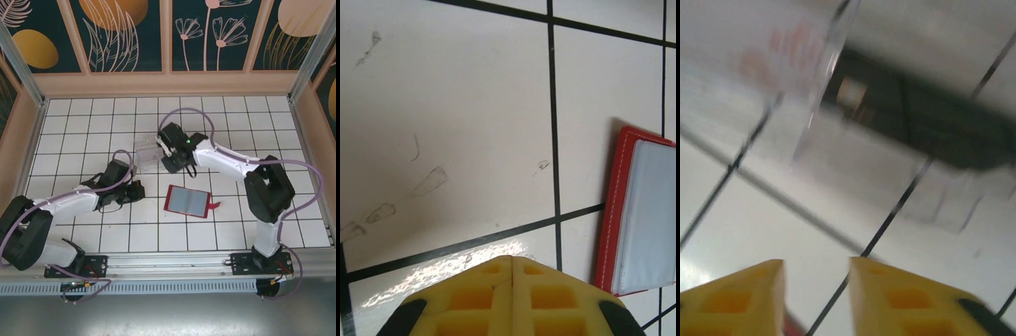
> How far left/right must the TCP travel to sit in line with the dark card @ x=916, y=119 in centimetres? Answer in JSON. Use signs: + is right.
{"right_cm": 6.4}
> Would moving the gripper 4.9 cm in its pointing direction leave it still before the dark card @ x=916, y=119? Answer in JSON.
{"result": true}
